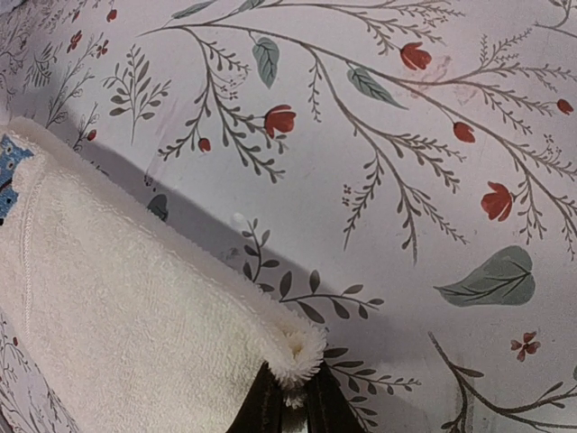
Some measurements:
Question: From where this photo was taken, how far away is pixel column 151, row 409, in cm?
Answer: approx. 9.9 centimeters

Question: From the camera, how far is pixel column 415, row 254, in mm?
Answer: approx. 88 millimeters

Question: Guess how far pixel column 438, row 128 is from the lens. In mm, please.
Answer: approx. 88 millimeters

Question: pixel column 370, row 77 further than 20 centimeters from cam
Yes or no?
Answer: no

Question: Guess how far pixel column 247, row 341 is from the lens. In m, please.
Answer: approx. 0.087 meters

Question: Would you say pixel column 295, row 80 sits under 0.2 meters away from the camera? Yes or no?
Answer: yes

